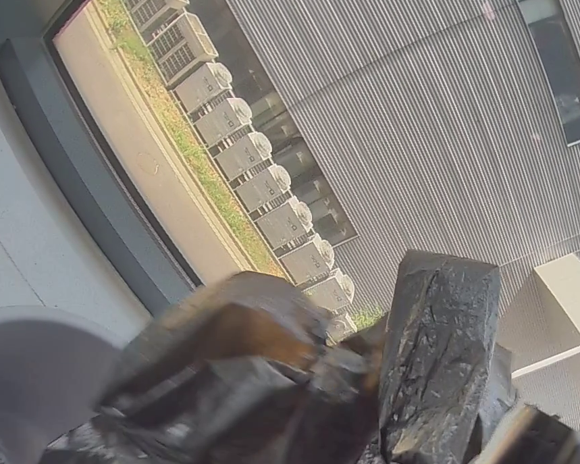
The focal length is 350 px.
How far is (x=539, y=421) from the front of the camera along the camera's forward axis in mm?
148

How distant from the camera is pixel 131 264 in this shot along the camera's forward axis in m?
0.573

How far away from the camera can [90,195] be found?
0.549m

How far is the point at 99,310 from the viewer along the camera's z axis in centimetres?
52.5
